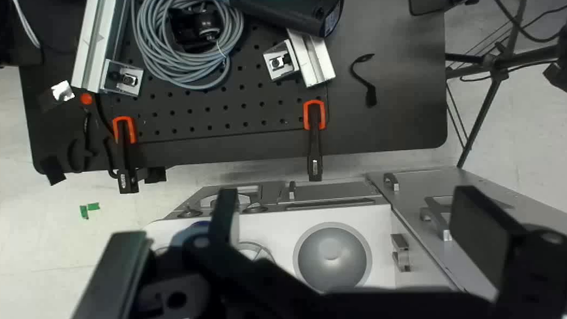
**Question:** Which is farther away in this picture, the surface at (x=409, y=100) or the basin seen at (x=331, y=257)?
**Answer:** the basin seen at (x=331, y=257)

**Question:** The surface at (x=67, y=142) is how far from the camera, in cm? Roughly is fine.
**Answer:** 73 cm

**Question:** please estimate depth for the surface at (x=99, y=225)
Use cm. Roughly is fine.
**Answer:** 141 cm

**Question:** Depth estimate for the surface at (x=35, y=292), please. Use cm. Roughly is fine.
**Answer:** 147 cm

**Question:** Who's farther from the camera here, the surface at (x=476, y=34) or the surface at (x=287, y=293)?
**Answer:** the surface at (x=476, y=34)

